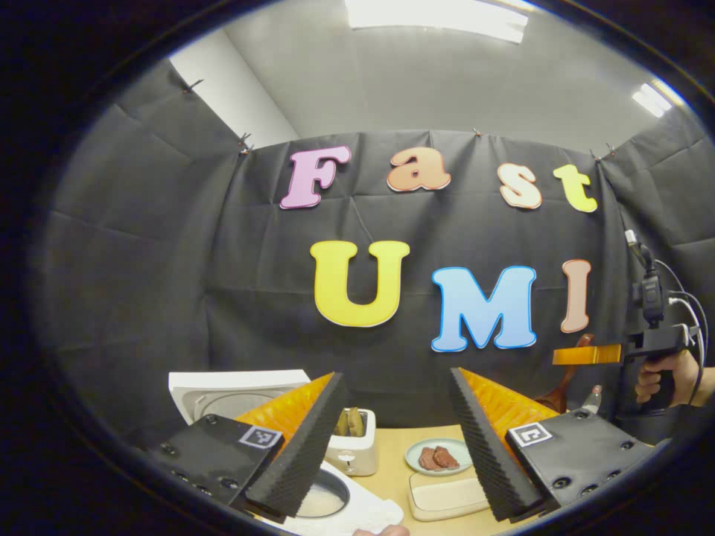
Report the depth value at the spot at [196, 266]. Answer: 625 mm
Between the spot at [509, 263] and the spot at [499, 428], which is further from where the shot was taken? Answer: the spot at [509, 263]
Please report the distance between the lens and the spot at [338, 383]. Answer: 130 mm
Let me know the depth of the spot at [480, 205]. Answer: 563 mm
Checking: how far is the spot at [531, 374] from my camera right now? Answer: 477 mm
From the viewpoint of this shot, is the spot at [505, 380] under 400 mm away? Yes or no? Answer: no
